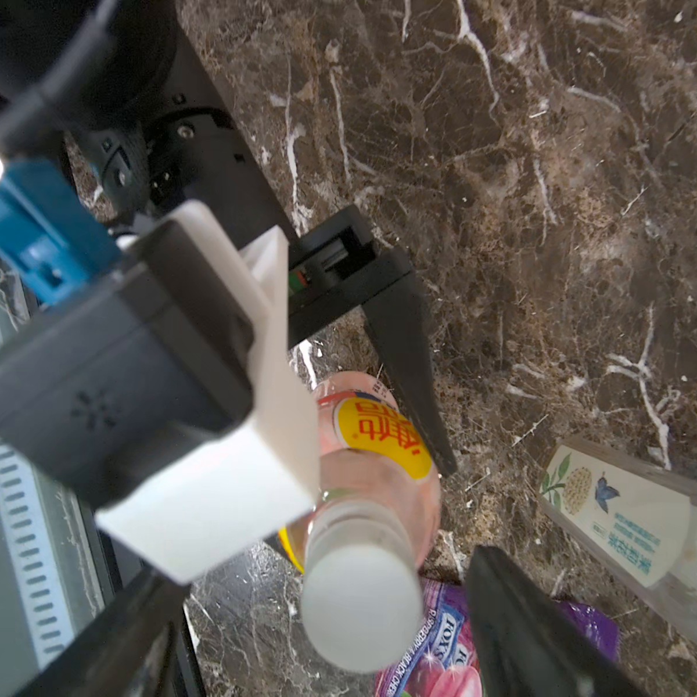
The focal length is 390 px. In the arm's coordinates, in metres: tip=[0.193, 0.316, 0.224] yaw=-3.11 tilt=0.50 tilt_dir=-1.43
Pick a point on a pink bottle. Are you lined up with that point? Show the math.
Pink bottle: pixel (359, 548)
Spot straight below the gripper: (332, 569)
Error right in the image: about 0.006 m
Error up in the image: about 0.010 m
Image right, in the arm's axes = (cos(yaw), sin(yaw)) = (cos(-3.11), sin(-3.11)) = (-1.000, -0.032)
Image up, in the arm's axes = (-sin(yaw), cos(yaw)) = (0.032, -1.000)
Move = error right * image right + error up * image up = 0.006 * (-1.000, -0.032) + 0.010 * (0.032, -1.000) = (-0.006, -0.010) m
Goal = tip + move = (0.193, 0.316) + (-0.006, -0.010) = (0.187, 0.306) m
Distance to move = sqrt((-0.006)^2 + (-0.010)^2) = 0.012 m
Lined up (within 0.02 m)? 0.012 < 0.02, so yes
